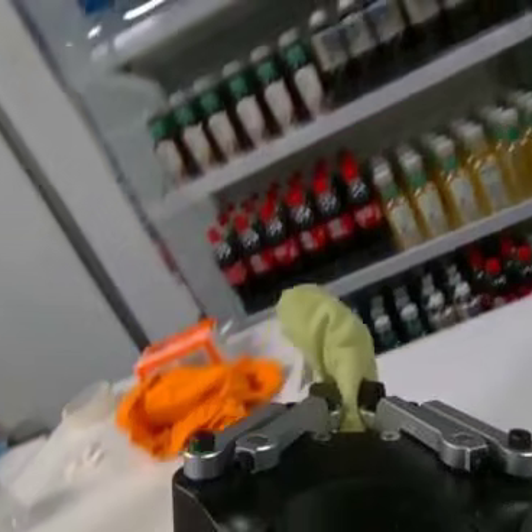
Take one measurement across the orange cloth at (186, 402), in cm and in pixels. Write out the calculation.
Real size ~ 23.1 cm
Edge pixels: (128, 434), (268, 358)
Size in pixels = sqrt((268 - 128)**2 + (434 - 358)**2) = 159 px
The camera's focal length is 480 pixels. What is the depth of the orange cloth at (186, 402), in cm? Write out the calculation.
Distance from the camera = focal length * real size / size in pixels = 480 * 23.1 / 159 = 69.7 cm
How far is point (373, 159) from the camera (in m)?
1.227
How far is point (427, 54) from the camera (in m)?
1.025
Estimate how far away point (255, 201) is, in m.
1.299
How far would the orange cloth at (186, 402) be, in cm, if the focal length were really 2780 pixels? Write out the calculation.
Distance from the camera = focal length * real size / size in pixels = 2780 * 23.1 / 159 = 403.9 cm
